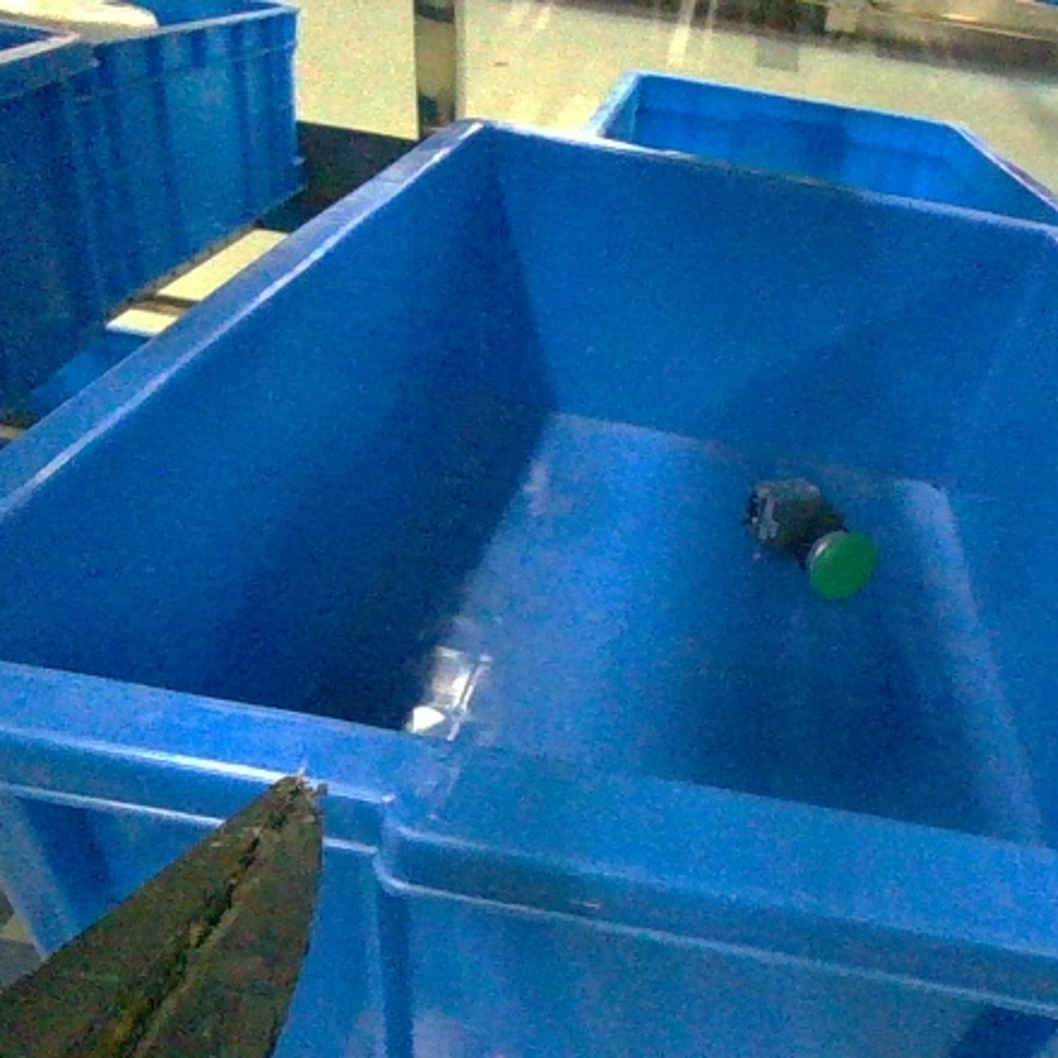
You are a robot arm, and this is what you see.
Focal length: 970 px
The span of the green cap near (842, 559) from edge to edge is 3.7 centimeters.
